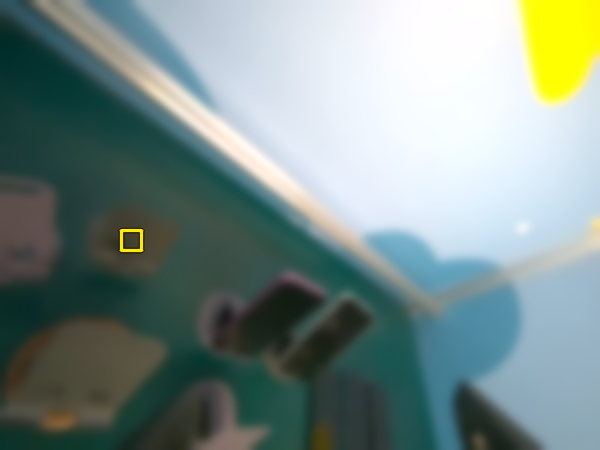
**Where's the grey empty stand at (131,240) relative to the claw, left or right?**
The side of the gripper that the grey empty stand at (131,240) is on is the left.

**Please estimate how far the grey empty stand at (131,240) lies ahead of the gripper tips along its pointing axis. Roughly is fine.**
To be level with the grey empty stand at (131,240), the gripper must still advance 18 centimetres.

